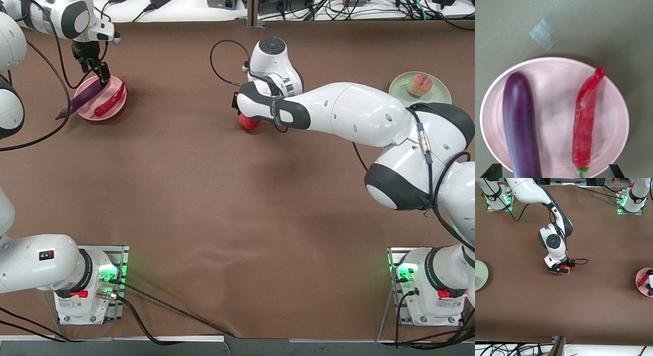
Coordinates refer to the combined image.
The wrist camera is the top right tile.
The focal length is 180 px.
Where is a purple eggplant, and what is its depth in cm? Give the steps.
Pixel: (522, 135)
Edge pixels: (507, 144), (536, 140)
Size in the image = sqrt((536 - 507)^2 + (144 - 140)^2) = 29 px
Actual size: about 3.6 cm
Depth = focal length * actual size / size in the image = 180 * 3.6 / 29 = 22.3 cm
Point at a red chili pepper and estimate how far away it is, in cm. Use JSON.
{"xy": [585, 119], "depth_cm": 23.1}
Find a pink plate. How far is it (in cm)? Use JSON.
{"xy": [612, 121], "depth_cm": 24.7}
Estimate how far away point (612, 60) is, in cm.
22.6
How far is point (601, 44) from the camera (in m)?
0.218
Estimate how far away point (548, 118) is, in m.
0.253
